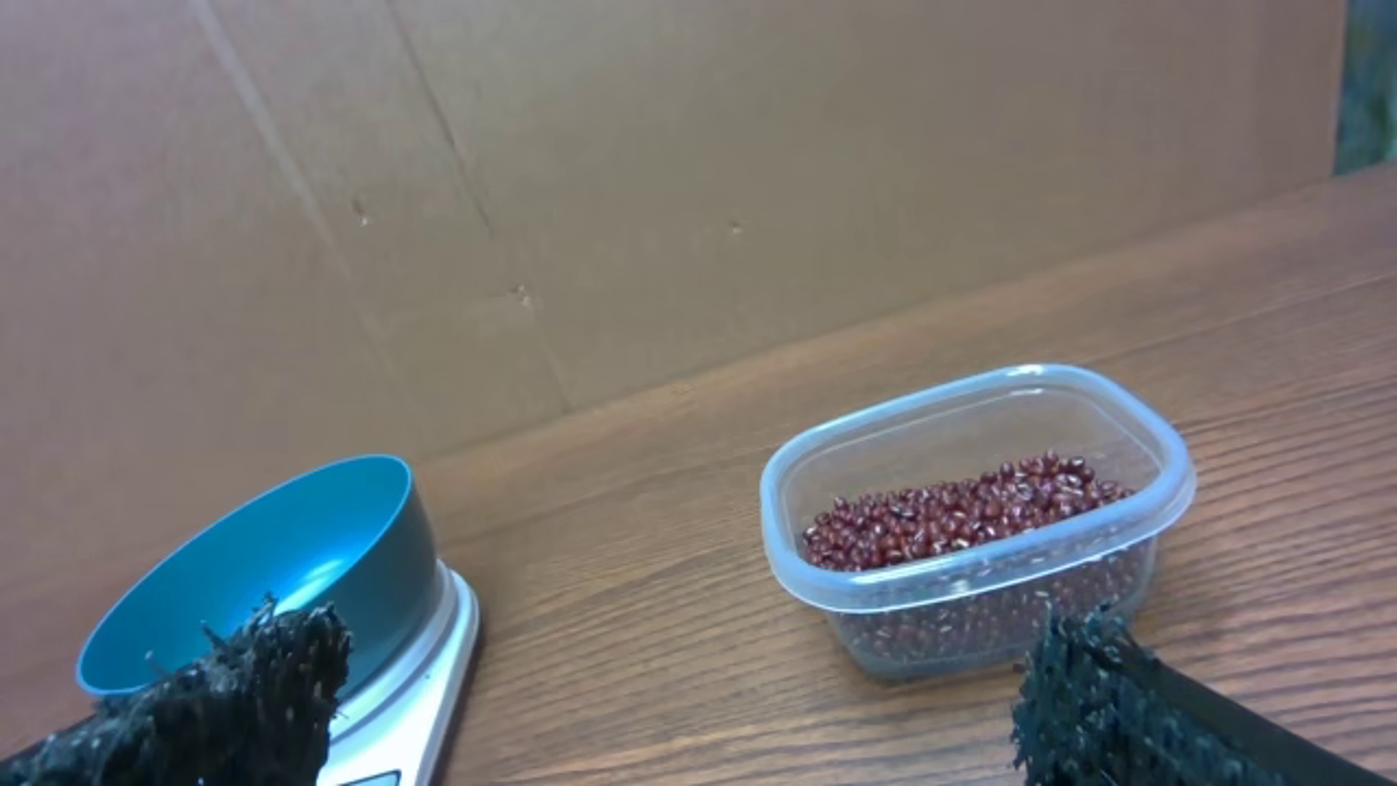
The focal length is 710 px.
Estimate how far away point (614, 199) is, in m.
0.581
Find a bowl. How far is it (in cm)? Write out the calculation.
Location: (939, 614)
Endpoints: (782, 582), (1189, 455)
Span in pixels = sqrt((1189 - 782)^2 + (582 - 455)^2) = 426 px
Actual span: about 15.0 cm
Depth = focal length * actual span / span in pixels = 710 * 15.0 / 426 = 25.0 cm
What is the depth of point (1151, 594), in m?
0.291
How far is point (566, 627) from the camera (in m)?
0.395
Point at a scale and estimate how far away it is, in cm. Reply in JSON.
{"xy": [389, 723], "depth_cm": 34.0}
